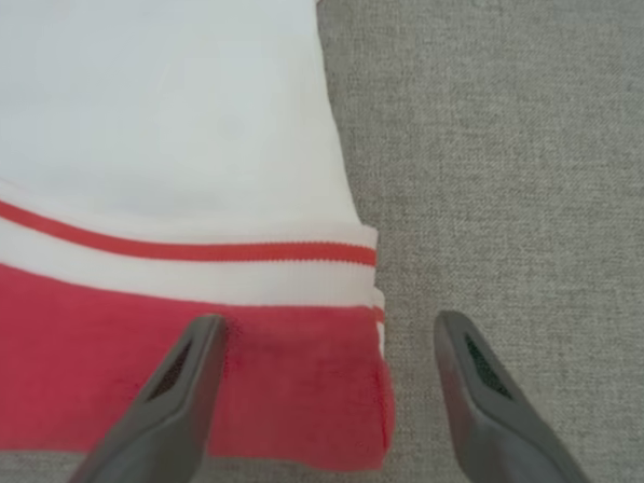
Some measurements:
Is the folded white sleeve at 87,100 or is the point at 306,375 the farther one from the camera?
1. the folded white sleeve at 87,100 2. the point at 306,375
1

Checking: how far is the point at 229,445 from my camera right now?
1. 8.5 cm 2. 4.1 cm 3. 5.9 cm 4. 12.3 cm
4

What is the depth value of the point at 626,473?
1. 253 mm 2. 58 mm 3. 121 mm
3

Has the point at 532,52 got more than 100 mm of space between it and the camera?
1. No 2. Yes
2

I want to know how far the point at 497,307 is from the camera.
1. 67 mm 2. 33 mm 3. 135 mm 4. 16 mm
3

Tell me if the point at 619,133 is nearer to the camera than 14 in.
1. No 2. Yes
2

